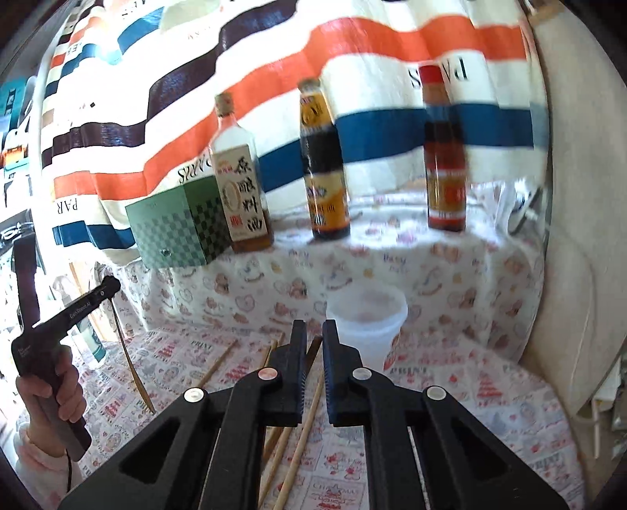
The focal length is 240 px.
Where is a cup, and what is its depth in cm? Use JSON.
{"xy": [366, 326], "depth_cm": 24.3}
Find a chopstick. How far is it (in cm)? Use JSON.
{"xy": [300, 448], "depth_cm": 20.3}
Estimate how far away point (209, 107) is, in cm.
34.7
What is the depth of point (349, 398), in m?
0.069
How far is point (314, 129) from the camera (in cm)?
29.0
